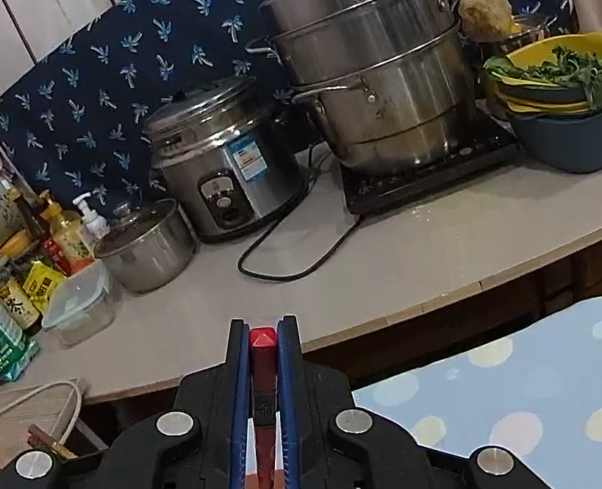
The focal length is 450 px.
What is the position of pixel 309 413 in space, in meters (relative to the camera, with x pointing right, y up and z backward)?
(0.002, -0.032, -0.082)

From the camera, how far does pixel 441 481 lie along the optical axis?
0.228 feet

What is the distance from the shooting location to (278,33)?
62.9 cm

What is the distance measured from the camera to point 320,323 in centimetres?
54.6

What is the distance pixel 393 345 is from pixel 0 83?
121.9 cm

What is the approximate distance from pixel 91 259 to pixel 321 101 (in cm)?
63.6

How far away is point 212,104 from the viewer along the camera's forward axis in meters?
0.73

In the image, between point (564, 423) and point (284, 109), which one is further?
point (284, 109)

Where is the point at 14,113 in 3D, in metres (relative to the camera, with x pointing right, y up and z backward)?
(-0.743, 0.337, -0.984)

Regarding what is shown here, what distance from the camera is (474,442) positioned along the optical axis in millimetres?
355

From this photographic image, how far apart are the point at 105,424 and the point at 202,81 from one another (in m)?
0.73

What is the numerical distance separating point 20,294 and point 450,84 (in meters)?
0.93

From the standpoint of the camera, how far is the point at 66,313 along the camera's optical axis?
72.5 cm

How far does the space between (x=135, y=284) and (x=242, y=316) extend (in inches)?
11.61

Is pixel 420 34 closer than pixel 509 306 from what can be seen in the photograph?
Yes

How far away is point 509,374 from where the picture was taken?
39.6cm

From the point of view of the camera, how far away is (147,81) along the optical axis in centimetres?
95.0

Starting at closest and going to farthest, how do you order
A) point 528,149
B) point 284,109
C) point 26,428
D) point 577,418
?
point 577,418, point 26,428, point 528,149, point 284,109

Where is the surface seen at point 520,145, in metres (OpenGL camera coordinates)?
(0.329, 0.142, -0.613)

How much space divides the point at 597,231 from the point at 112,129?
40.47 inches

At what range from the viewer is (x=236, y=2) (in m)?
0.85

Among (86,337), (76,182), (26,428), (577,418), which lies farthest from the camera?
(76,182)

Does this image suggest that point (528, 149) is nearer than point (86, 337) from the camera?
Yes
